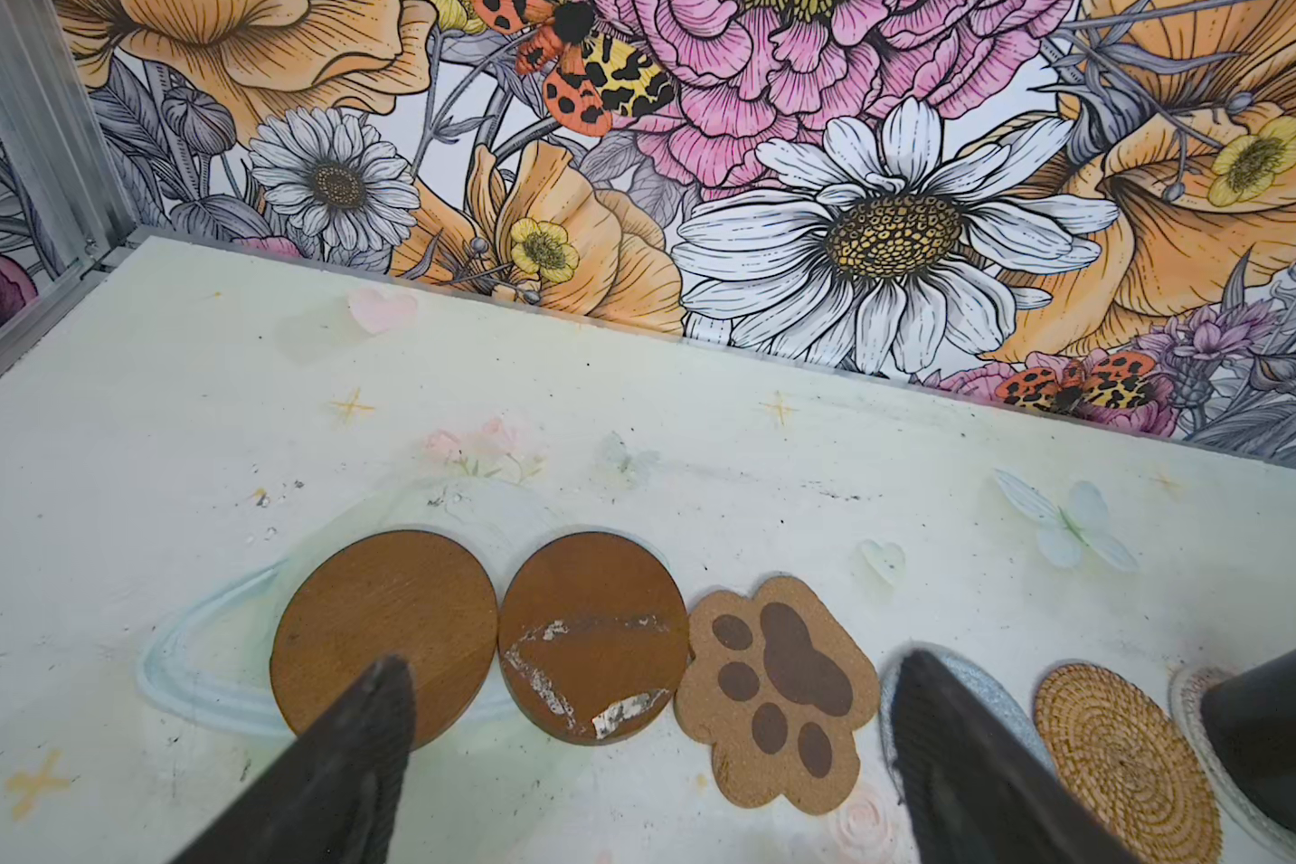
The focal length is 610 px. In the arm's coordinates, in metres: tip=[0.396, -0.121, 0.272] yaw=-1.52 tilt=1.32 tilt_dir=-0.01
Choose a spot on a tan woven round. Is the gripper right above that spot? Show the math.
Tan woven round: at (1126, 772)
Where the gripper would land: below the picture
Gap right in the picture ≈ 0.354 m
Gap up in the picture ≈ 0.075 m
Picture right, in the arm's axes = (cos(yaw), sin(yaw)) = (cos(-1.52), sin(-1.52)) = (0.051, -0.999)
Picture up, in the arm's axes = (-sin(yaw), cos(yaw)) = (0.999, 0.051)
Move = gap right × picture right + gap up × picture up = 0.354 × (0.051, -0.999) + 0.075 × (0.999, 0.051) = (0.093, -0.350) m
Target = tip + move = (0.396, -0.121) + (0.093, -0.350) = (0.489, -0.471) m
Distance to move = √(0.093² + (-0.350)²) = 0.362 m
Lined up (within 0.02 m)? 0.362 ≥ 0.02, so no
